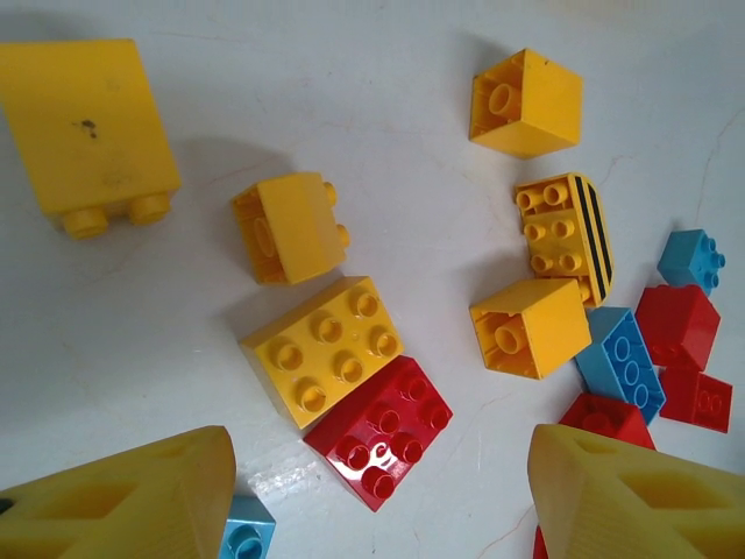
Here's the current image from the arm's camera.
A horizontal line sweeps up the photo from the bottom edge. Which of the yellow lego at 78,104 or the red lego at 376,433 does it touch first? the red lego
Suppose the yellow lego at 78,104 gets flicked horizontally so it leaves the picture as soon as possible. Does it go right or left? left
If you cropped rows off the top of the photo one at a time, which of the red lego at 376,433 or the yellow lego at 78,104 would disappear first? the yellow lego
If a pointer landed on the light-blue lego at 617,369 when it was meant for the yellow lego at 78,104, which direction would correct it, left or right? left
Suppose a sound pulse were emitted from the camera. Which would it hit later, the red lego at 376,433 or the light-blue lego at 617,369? the light-blue lego
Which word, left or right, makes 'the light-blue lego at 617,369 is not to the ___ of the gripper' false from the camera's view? right
